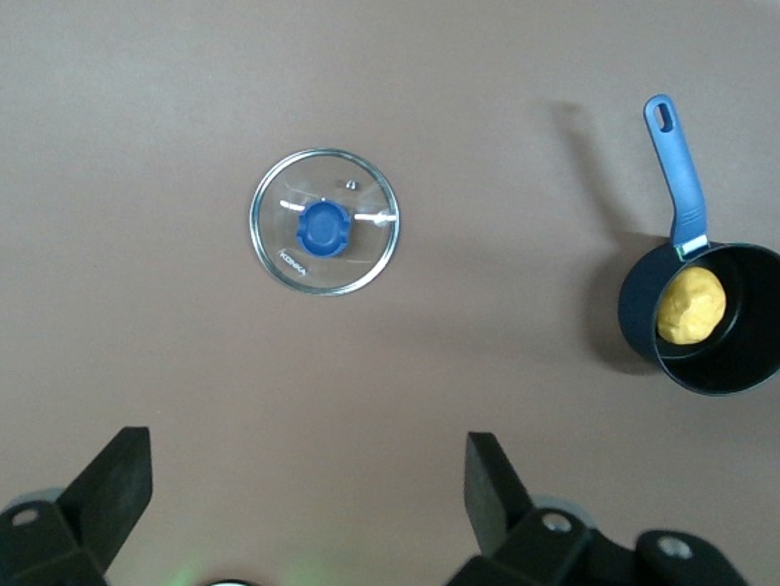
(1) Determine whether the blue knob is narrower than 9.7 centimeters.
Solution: yes
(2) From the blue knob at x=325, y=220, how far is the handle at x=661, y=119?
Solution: 35.4 centimeters
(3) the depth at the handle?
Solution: 53.0 centimeters
